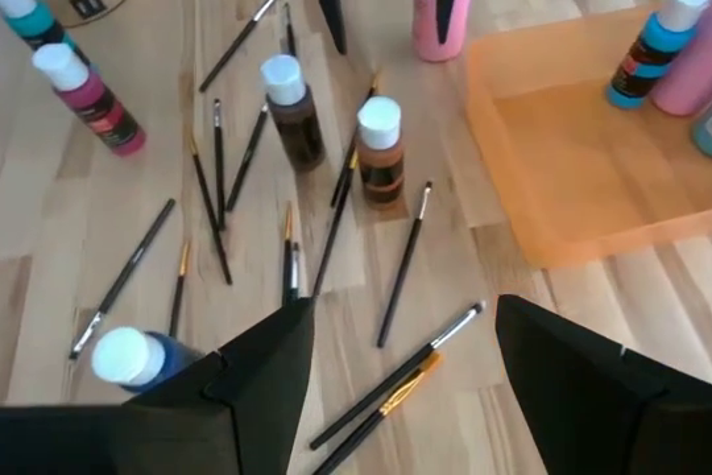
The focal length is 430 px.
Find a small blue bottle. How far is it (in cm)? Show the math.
Position in the image: (667, 34)
Endpoints: (640, 36), (671, 60)
Apparent span = √((671 - 640)² + (60 - 36)²) = 39 px
Actual span ≈ 3.0 cm
Depth = focal length × actual span / apparent span = 430 × 3.0 / 39 = 33.1 cm
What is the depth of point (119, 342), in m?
0.213
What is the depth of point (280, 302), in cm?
32.1
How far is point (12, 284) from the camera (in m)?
0.337
